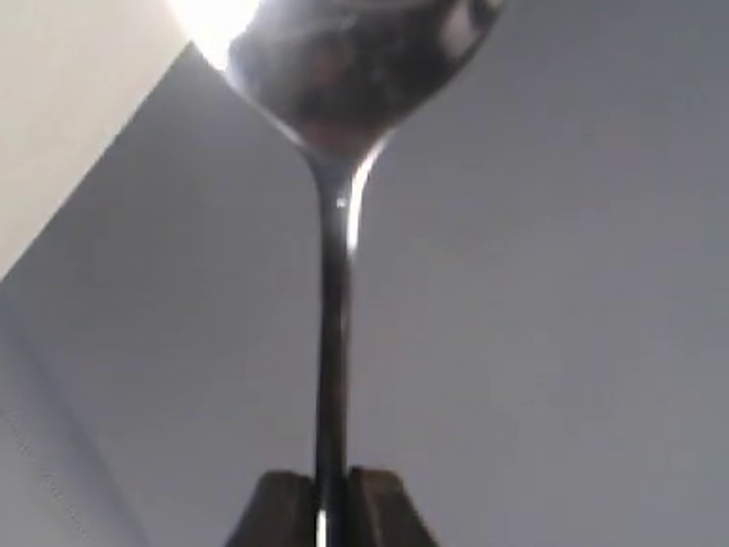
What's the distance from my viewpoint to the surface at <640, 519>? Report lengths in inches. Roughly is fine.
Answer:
26 inches
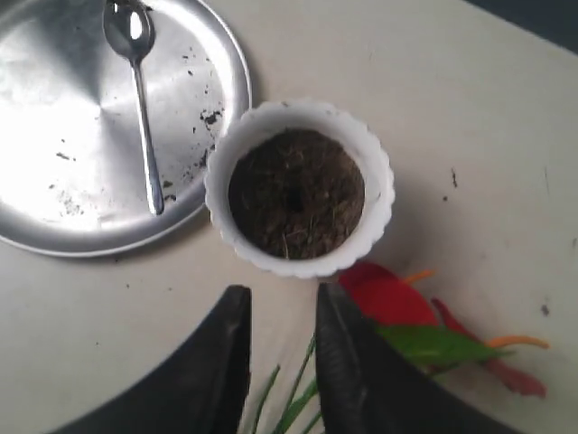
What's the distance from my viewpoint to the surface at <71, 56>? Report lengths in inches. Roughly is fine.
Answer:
15 inches
